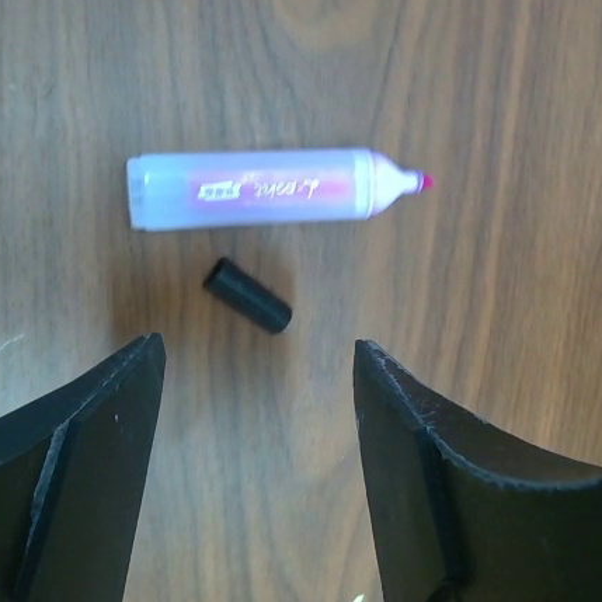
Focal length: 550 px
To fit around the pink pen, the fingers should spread 23 millimeters.
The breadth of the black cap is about 12 millimeters.
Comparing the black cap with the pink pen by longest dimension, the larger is the pink pen.
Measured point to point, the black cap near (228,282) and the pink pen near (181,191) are 35 millimeters apart.
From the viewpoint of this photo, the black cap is 182 millimeters away.
